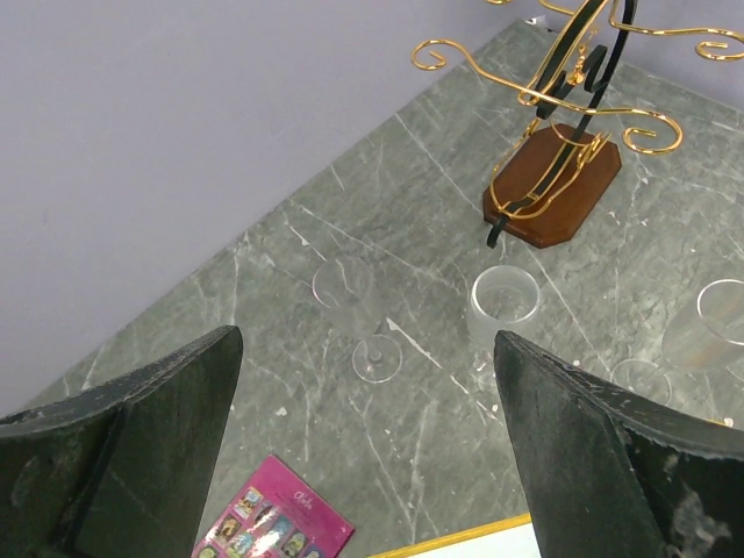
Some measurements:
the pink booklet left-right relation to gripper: Left
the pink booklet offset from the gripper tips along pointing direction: 42 millimetres
